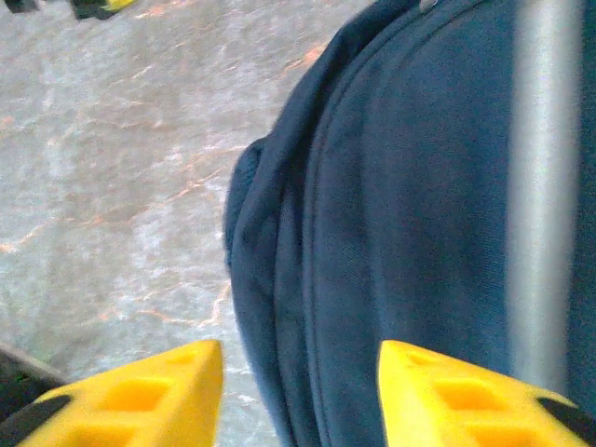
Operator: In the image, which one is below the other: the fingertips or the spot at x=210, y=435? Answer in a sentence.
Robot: In the image, the spot at x=210, y=435 is below the fingertips.
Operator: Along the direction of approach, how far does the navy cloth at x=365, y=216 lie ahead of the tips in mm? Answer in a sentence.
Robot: To be level with the navy cloth at x=365, y=216, the gripper must still advance 80 mm.
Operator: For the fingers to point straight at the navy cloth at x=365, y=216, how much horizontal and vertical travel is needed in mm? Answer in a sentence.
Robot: To aim the arm at the navy cloth at x=365, y=216, jog it 28 mm right and 2 mm up.
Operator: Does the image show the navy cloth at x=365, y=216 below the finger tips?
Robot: No.
